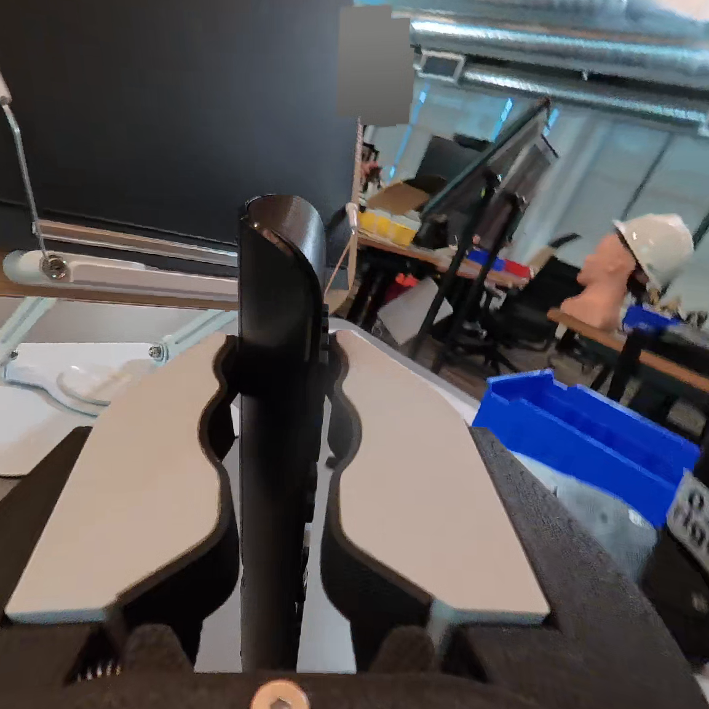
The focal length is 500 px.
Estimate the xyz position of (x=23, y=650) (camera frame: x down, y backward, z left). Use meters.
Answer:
(0.035, -0.052, 0.040)

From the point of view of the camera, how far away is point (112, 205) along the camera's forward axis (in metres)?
0.249

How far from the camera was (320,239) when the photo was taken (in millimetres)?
121

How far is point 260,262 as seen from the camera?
0.362 feet

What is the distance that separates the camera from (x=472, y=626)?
0.063 metres

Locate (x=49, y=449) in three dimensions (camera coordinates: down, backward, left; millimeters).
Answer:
(63, -298, 202)

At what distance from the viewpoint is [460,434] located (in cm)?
9.5

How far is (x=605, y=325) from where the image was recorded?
1768 millimetres

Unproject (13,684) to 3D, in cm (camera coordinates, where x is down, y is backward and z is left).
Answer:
(3.7, -4.9, 3.8)

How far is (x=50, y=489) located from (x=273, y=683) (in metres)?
0.049

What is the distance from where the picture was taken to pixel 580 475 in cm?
46.2

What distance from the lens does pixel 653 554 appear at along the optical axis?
0.720 ft

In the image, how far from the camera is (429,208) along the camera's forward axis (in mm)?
1152
